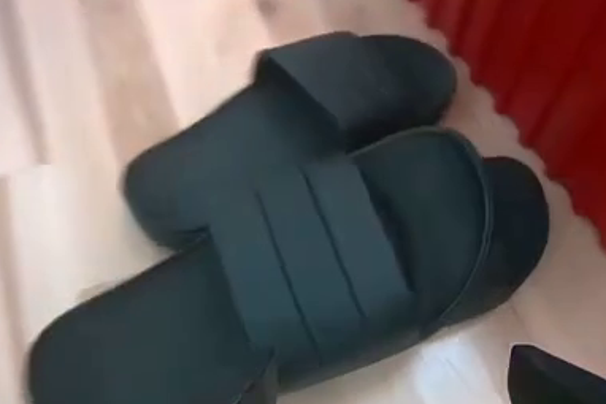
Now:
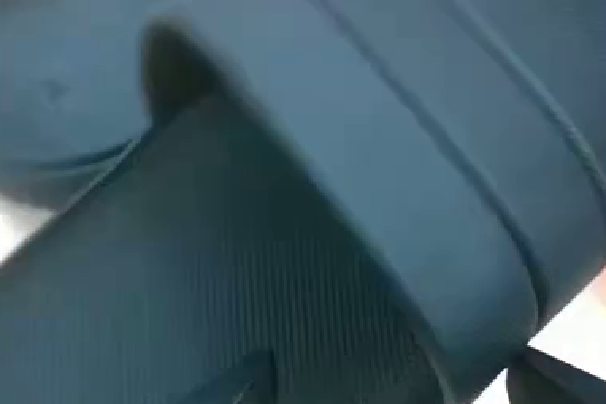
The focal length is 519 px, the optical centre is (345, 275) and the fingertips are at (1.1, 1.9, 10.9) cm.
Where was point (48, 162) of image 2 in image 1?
[176, 230]
